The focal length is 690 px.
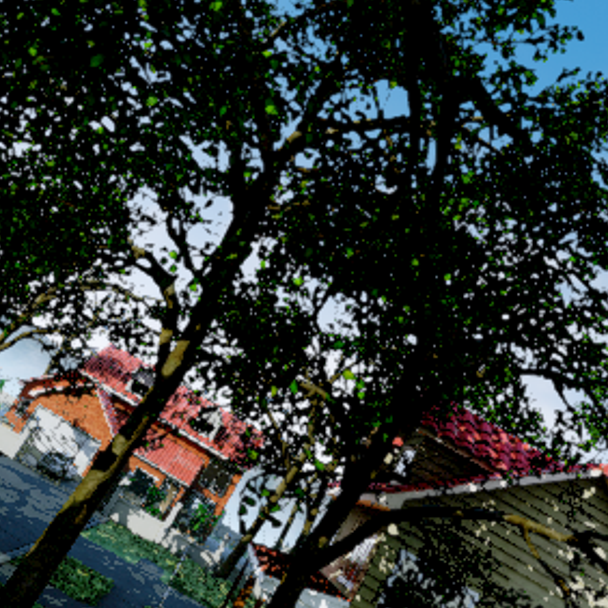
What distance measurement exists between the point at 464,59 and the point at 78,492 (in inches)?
539

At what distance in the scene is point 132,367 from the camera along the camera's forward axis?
57.3 m

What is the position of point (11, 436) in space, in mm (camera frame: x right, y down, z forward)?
(-16753, 7475, 39171)

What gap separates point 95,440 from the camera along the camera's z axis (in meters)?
47.0

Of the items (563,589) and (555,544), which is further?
(555,544)

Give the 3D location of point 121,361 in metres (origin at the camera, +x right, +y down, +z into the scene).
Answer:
(-15.33, 4.63, 57.34)

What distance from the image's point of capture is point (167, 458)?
169 ft

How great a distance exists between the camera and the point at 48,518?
28.9m

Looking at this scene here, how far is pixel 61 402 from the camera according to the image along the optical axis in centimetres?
4724

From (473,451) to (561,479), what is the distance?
6.84 feet

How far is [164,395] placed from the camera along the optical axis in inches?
692

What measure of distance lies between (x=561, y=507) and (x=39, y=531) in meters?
18.6

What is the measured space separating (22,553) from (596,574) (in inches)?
640

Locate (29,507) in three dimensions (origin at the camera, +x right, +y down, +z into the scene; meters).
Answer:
(-11.47, 8.38, 28.67)

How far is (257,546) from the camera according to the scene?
22.3m

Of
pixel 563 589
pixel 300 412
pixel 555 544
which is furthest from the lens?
pixel 300 412

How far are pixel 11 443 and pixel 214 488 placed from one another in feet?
63.2

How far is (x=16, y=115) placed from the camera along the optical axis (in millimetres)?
14319

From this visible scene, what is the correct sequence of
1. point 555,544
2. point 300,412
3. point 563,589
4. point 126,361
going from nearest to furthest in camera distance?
1. point 563,589
2. point 555,544
3. point 300,412
4. point 126,361

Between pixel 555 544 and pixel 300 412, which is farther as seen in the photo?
pixel 300 412

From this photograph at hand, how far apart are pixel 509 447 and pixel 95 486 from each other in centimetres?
1048

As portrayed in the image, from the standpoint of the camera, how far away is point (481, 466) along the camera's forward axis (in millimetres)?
17368
